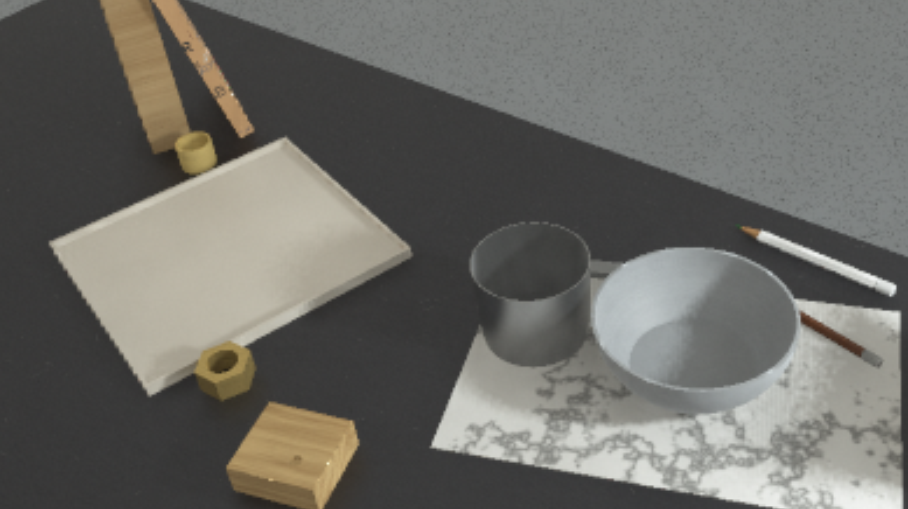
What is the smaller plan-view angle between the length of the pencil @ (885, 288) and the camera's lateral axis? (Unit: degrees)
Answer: 43 deg
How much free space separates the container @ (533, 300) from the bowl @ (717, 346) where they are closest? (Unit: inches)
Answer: 0.3 in
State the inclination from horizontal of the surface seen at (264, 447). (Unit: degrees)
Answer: 0 deg
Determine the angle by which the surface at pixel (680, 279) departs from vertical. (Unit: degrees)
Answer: 25 deg
